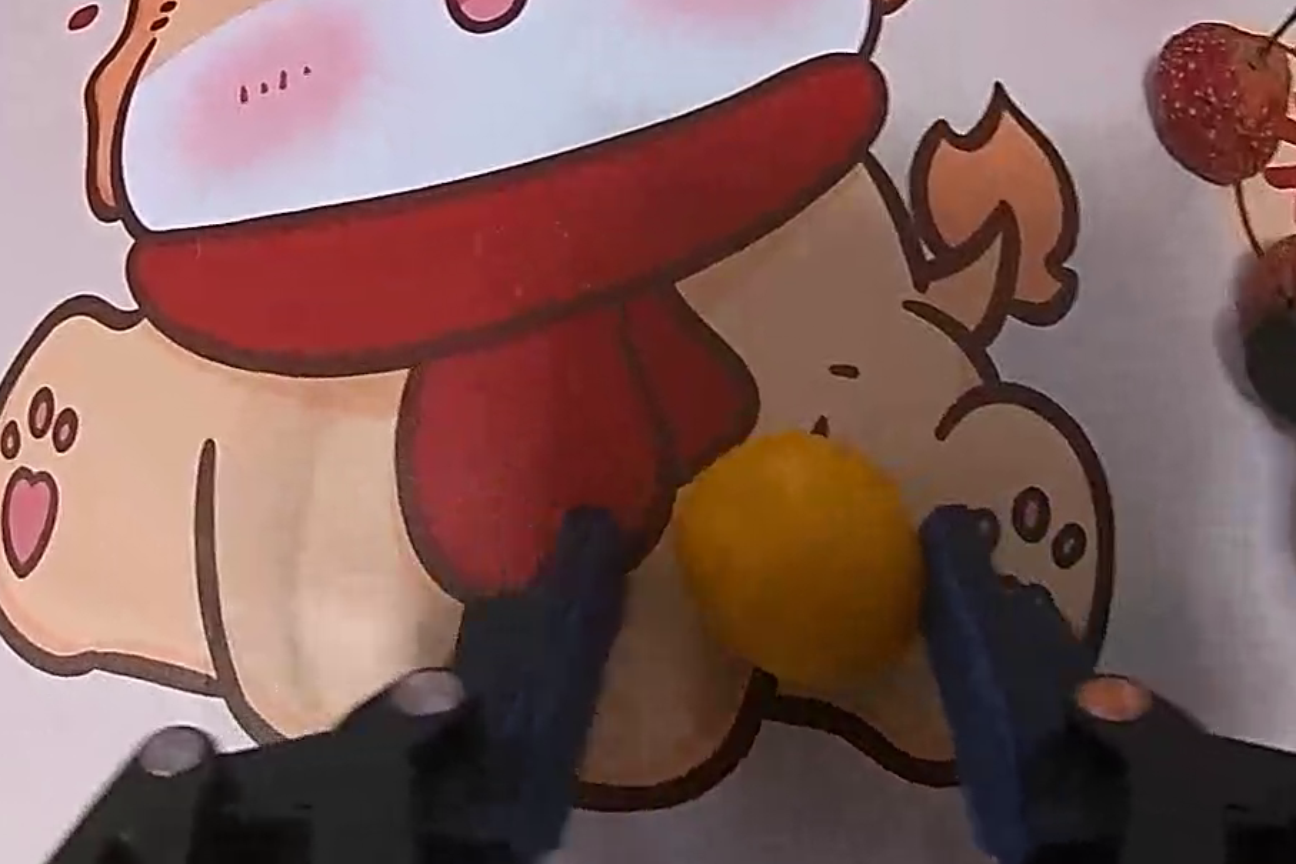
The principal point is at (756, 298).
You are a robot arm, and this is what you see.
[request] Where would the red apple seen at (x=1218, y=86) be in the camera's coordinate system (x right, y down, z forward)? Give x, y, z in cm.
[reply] (8.9, -4.3, 14.8)
